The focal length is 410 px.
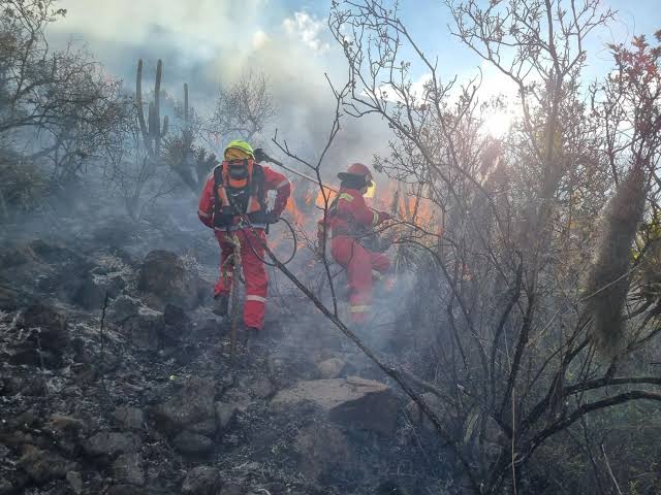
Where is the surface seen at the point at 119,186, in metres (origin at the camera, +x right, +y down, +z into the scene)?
(-4.78, -1.39, 9.27)

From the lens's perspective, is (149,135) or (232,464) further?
(149,135)

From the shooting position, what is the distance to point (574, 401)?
118 inches

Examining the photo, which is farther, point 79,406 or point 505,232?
point 79,406

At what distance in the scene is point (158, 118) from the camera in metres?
11.0

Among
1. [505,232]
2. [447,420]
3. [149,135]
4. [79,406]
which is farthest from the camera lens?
[149,135]

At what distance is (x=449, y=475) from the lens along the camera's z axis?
2746 millimetres

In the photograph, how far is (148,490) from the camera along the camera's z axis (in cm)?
212

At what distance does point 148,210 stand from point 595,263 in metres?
8.94

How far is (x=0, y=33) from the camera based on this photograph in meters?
5.42

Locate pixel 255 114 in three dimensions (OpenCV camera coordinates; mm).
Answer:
(-3334, -5910, 18250)

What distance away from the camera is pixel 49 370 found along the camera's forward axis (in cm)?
272

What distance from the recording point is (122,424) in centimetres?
253

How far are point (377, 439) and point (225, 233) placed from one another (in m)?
2.66

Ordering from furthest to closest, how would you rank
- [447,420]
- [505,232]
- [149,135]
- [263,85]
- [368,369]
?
[263,85] → [149,135] → [368,369] → [447,420] → [505,232]

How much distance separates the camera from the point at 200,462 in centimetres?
254

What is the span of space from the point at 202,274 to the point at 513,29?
5.37m

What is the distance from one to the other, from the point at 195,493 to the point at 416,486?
54.5 inches

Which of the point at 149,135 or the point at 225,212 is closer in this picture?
the point at 225,212

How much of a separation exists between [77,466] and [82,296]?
2.41 meters

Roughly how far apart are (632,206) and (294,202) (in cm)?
978

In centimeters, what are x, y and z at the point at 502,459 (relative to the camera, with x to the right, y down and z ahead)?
(82, 101, 195)

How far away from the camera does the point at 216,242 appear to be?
816 centimetres
